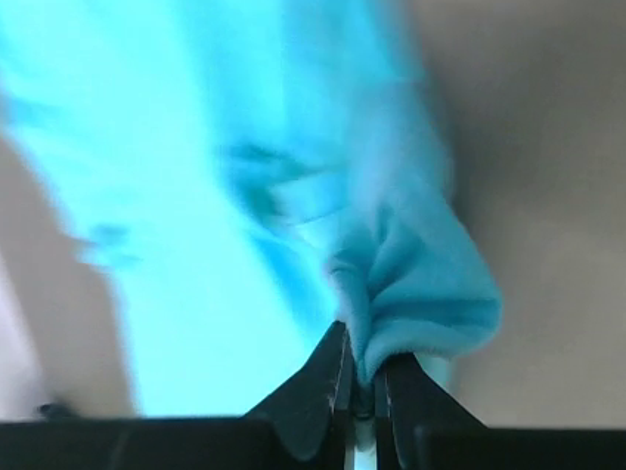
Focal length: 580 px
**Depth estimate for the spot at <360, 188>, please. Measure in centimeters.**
It's 17.3 centimeters away.

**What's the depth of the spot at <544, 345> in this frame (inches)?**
Its depth is about 7.4 inches.

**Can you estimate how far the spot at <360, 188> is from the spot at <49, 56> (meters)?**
That's roughly 0.183 meters.

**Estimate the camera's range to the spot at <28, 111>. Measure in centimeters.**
It's roughly 32.5 centimeters from the lens.

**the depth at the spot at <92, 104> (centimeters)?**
The spot at <92, 104> sits about 27.4 centimeters away.

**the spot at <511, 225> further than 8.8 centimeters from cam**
yes

